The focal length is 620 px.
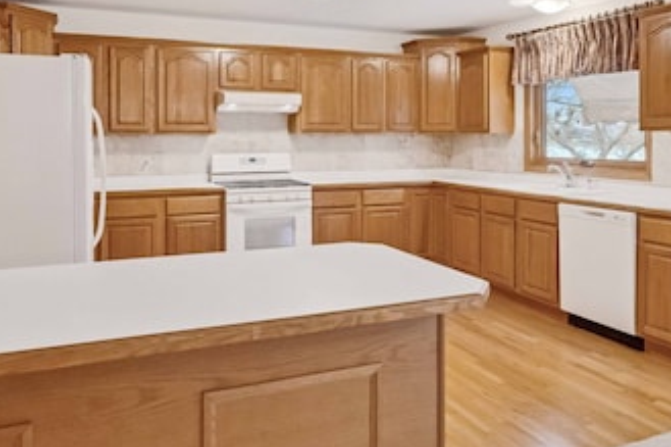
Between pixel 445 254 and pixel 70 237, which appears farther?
pixel 445 254

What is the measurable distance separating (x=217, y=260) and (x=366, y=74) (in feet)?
12.9

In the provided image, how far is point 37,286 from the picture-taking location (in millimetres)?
1680

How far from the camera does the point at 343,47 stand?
5.81 meters

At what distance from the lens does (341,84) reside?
18.2 feet

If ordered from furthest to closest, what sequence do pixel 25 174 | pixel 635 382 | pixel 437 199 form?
pixel 437 199 > pixel 635 382 > pixel 25 174

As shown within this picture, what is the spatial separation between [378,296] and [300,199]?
3.51m

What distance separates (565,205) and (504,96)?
163 centimetres

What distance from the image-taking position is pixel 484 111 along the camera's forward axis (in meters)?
5.45

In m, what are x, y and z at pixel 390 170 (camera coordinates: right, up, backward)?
(0.55, 0.55, -6.21)

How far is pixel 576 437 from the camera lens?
2766 mm

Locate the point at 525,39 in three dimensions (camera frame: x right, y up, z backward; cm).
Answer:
(163, 158, -517)

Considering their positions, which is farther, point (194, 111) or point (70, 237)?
point (194, 111)

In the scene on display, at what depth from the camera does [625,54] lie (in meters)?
4.20

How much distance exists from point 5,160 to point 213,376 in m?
1.69

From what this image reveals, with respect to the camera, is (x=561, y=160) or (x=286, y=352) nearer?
(x=286, y=352)

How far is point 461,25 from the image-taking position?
5.67m

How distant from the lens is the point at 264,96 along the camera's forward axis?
5171 millimetres

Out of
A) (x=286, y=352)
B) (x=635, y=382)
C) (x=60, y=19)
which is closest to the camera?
(x=286, y=352)

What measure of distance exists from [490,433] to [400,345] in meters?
1.29

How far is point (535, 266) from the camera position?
4.55m

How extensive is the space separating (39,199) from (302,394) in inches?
66.9

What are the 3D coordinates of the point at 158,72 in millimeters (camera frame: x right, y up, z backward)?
(-1428, 1224, -4869)
